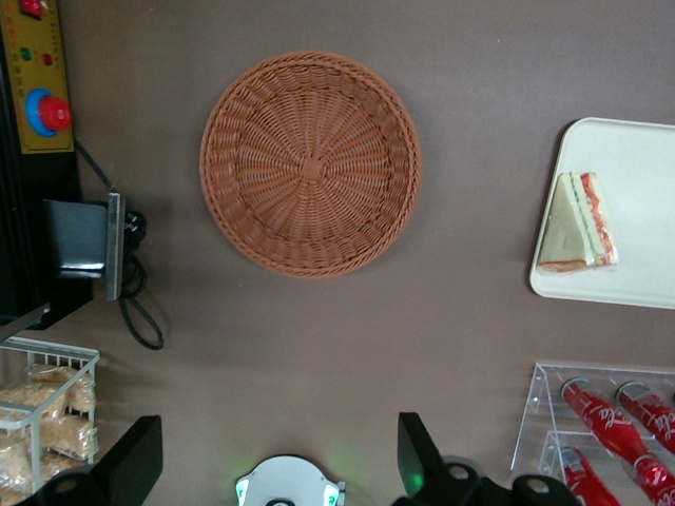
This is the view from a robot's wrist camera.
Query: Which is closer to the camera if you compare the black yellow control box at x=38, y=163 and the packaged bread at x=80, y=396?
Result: The black yellow control box is the nearer one.
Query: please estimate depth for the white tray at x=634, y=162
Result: 57.8 cm.
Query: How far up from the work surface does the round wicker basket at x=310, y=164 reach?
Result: Its top is 5.7 cm up.
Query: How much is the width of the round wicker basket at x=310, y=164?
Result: Approximately 28.8 cm.
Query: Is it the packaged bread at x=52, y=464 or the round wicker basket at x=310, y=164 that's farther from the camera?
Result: Probably the packaged bread.
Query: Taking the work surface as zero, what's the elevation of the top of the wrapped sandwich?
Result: It reaches 10.3 cm.
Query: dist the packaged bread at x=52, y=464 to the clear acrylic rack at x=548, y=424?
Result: Somewhere around 85.1 cm.
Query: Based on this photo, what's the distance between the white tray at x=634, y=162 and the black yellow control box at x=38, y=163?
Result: The distance is about 80.8 cm.
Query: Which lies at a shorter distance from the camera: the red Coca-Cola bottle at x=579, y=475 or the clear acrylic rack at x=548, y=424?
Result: The red Coca-Cola bottle is closer.
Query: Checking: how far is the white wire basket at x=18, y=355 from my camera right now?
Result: 69.7 cm.
